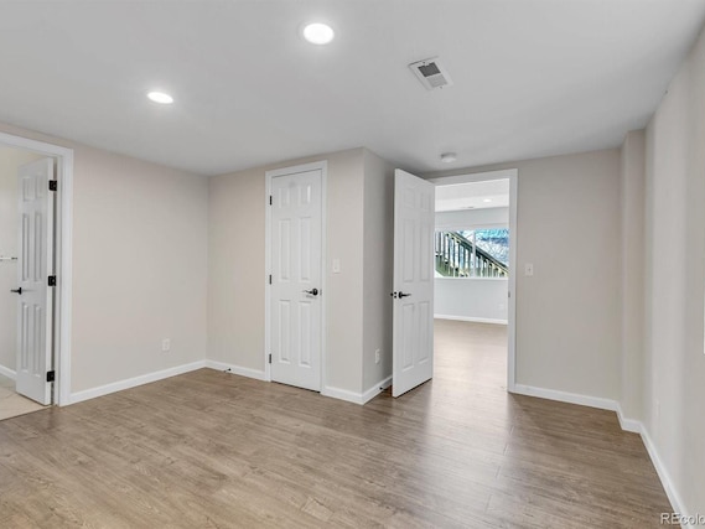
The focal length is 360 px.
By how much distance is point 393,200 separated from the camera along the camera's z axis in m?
3.80

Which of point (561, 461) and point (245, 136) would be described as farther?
point (245, 136)

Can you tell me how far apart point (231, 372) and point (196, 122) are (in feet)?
8.92

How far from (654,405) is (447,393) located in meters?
1.60

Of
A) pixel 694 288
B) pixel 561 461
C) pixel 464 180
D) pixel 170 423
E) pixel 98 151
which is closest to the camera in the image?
pixel 694 288

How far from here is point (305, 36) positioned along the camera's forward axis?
1.65 m

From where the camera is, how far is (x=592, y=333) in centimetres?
330

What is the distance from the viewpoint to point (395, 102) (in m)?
2.33

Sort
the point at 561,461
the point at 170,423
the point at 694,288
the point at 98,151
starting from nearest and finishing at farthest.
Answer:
the point at 694,288 → the point at 561,461 → the point at 170,423 → the point at 98,151

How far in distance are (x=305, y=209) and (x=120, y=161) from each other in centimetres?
184

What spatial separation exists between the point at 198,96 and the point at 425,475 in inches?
105

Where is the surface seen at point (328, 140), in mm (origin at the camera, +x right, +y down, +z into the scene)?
(-201, -1048, 3072)

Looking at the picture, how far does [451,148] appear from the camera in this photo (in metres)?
3.25

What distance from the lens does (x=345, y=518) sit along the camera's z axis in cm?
177

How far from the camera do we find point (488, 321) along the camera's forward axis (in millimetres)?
7933

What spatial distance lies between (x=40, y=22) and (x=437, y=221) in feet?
25.7

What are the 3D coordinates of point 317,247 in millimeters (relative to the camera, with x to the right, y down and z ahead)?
(-340, -169, 3530)

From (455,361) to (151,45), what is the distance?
4.51 metres

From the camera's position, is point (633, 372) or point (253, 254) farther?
point (253, 254)

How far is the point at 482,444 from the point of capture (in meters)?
2.55

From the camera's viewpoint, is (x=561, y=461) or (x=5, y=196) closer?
(x=561, y=461)

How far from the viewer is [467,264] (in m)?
8.38

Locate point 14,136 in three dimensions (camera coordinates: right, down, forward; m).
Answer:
(-2.61, -0.98, 2.75)
